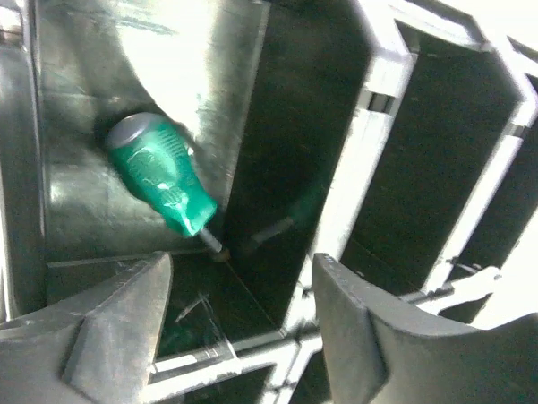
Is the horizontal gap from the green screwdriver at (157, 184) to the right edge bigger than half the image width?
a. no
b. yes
b
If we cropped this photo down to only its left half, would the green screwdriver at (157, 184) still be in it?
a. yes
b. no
a
